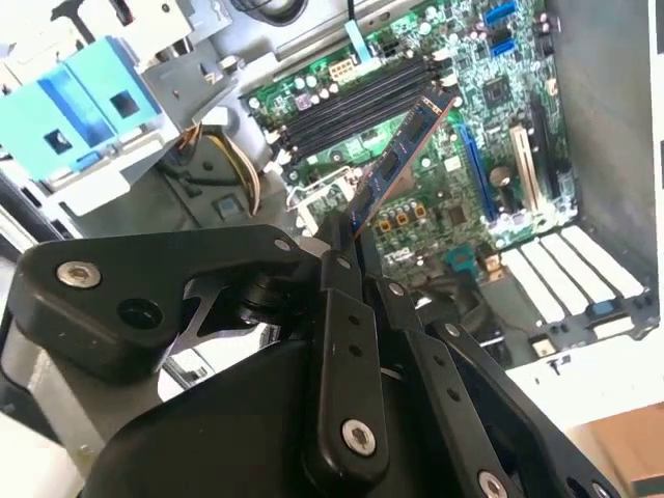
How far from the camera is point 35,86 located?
0.194m

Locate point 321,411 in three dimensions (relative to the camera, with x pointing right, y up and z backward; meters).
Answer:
(-0.002, -0.025, -0.064)

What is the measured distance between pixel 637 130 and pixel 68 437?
13.15 inches

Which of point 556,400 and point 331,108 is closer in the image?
point 331,108

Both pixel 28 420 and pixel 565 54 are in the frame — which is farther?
pixel 565 54

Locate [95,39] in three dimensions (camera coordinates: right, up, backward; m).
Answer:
(-0.112, 0.100, -0.194)

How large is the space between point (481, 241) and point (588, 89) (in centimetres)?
16.7

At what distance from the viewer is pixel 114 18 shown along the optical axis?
0.619 ft

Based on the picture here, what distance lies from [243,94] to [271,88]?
0.091ft

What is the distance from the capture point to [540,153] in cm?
36.9

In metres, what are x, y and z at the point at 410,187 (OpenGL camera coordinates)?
(0.075, 0.058, -0.388)

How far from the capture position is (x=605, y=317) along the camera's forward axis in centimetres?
30.6

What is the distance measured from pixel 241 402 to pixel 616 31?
301 millimetres

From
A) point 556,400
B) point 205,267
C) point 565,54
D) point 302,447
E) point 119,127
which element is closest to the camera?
point 302,447

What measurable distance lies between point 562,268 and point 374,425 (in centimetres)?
37.3

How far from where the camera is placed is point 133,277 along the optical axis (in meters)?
0.075

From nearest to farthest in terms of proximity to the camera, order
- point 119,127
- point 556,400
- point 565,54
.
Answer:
point 119,127
point 565,54
point 556,400

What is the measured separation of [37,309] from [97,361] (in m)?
0.012

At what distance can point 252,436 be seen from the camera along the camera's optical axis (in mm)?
63

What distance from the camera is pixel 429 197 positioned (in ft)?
1.301

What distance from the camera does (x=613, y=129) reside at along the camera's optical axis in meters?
0.294

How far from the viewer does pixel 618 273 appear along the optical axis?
34.1 centimetres

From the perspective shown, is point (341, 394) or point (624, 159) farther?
point (624, 159)
